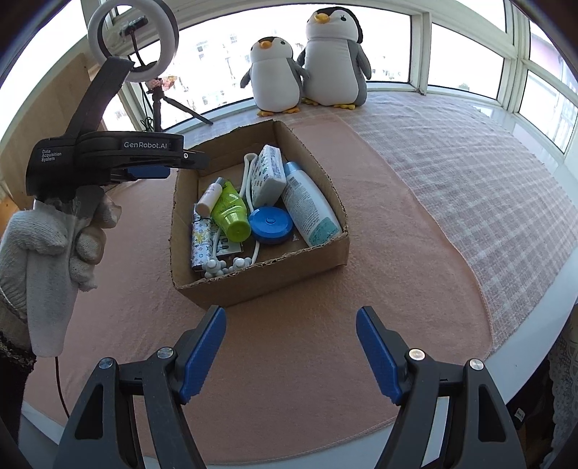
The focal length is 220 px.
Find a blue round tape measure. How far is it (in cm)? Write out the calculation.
Position in the image: (271, 225)
Edge pixels: (251, 229), (291, 219)
Size in the image = √((291 - 251)² + (229 - 219)²) = 41 px
True size ≈ 4.7 cm
Distance from the camera = focal length × true size / size in the image = 220 × 4.7 / 41 = 25.2 cm
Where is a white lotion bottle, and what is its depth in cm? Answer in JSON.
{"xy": [309, 205], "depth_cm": 22.2}
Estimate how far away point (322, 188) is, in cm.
23.5
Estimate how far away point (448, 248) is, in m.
0.221
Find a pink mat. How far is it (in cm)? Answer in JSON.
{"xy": [325, 360], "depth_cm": 18.1}
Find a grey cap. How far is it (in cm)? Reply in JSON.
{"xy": [220, 181], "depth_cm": 28.3}
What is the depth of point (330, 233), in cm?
19.9
